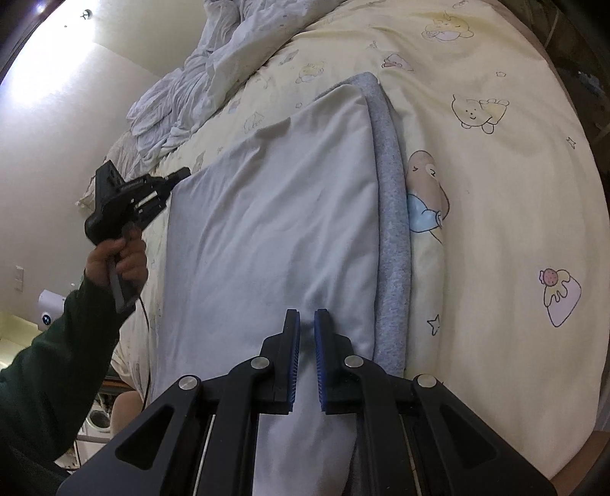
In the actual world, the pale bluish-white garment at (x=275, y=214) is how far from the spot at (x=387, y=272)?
It's about 3.8 inches.
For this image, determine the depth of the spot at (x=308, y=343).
Looks like 5.0 inches.
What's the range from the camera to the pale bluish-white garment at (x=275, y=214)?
About 6.9 inches from the camera.
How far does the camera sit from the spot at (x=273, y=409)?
2.6 inches, roughly.
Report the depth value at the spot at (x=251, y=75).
The spot at (x=251, y=75) sits about 17.2 inches away.
